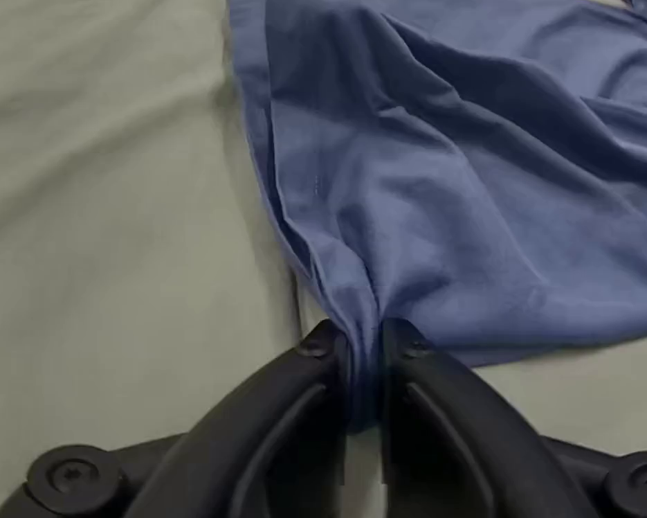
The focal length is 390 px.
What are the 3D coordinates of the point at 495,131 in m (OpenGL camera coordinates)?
(0.088, 0.062, -0.179)

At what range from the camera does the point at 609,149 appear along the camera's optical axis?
17.9cm

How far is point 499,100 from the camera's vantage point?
0.183 m

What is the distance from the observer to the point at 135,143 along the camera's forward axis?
0.167 metres

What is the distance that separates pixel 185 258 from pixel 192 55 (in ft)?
0.389

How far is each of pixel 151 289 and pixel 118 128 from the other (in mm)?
81

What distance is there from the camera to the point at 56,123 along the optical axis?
6.50 inches

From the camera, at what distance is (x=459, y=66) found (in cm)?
18.2

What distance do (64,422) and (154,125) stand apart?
0.446 feet

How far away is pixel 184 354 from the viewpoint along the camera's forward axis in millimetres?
138

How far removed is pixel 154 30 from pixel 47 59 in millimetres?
72

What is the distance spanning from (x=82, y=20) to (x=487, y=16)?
0.296m

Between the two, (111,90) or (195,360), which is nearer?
(195,360)

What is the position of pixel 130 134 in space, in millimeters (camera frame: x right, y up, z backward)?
(-93, 54, -167)

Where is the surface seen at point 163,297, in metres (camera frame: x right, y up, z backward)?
(-0.060, -0.017, -0.144)

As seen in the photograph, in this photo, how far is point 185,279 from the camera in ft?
0.485

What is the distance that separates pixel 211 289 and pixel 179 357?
29mm

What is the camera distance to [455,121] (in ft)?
0.591

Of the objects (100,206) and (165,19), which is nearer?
(100,206)

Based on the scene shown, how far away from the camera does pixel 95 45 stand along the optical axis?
18.9cm

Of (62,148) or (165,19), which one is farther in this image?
(165,19)
